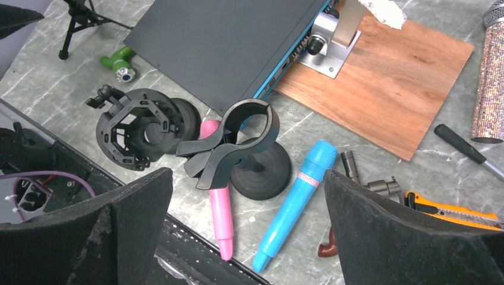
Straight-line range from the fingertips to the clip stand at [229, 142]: 10 centimeters.
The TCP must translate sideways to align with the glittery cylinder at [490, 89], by 36 centimeters to the right.
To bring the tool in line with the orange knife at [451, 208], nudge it right.
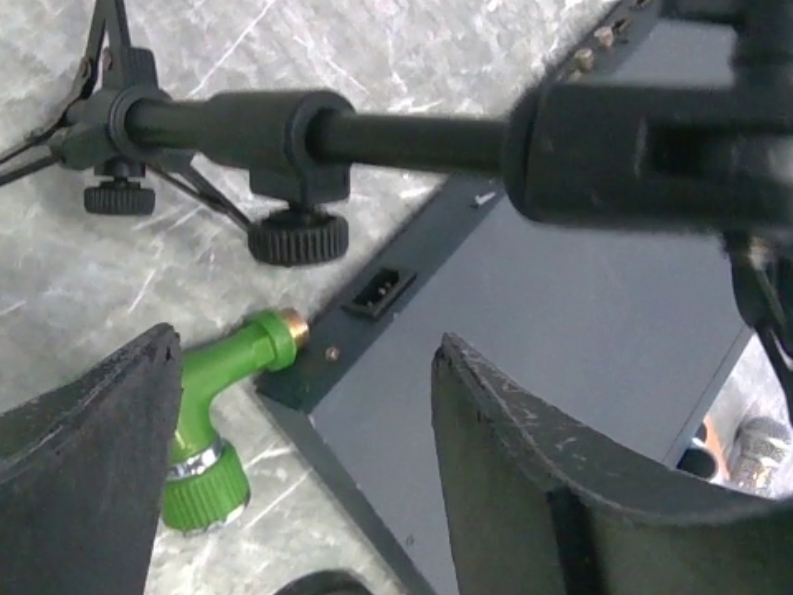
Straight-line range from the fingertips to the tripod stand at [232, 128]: 5 centimeters.
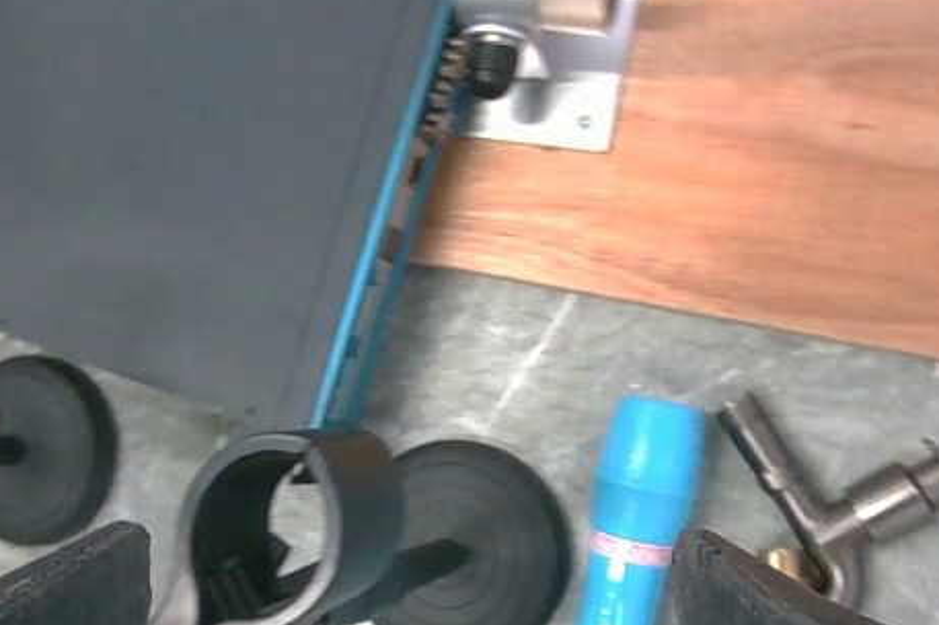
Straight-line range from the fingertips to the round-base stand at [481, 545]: 28 centimeters.
